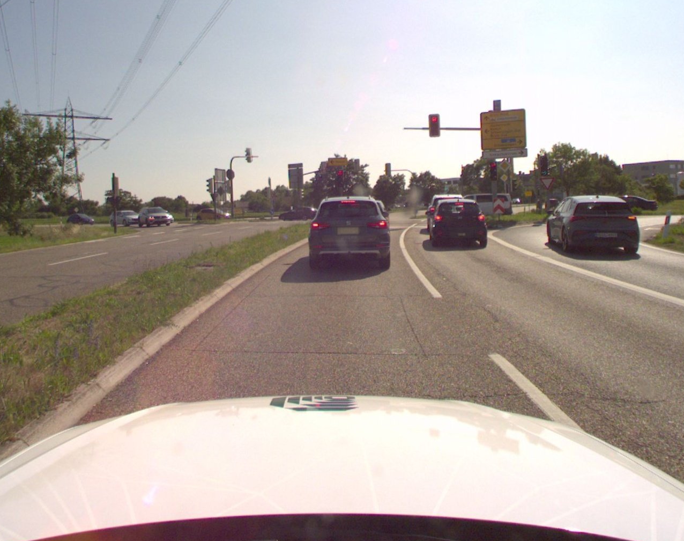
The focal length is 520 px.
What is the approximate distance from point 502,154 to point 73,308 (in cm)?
2786

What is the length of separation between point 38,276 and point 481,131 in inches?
1111

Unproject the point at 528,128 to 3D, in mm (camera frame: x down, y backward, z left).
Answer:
(-8096, -29894, -10614)

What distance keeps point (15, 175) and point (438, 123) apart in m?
22.6

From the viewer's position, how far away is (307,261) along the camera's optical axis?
42.5 feet

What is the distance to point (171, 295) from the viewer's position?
704cm

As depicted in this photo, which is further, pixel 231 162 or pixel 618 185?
pixel 618 185

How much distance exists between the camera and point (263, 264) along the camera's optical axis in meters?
12.2

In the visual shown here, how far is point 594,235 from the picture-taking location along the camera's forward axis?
1393 cm

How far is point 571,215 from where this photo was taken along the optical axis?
572 inches

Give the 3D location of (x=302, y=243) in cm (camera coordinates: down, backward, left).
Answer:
(-96, -1811, 144)

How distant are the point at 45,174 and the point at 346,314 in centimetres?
1750

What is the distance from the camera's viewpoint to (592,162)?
68869mm

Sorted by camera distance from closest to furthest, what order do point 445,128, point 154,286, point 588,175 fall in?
1. point 154,286
2. point 445,128
3. point 588,175

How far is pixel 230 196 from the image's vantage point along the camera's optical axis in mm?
42271

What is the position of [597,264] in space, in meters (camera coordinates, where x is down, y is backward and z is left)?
(-0.19, -12.03, -5.58)

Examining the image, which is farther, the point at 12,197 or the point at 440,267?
the point at 12,197

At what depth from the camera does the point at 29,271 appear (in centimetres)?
1148

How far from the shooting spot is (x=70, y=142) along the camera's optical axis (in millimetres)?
19635

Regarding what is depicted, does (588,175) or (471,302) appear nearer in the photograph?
(471,302)

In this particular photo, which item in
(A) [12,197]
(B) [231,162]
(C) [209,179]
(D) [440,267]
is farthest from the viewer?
(B) [231,162]

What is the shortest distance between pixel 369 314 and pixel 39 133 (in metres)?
19.1

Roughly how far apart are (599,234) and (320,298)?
29.9ft
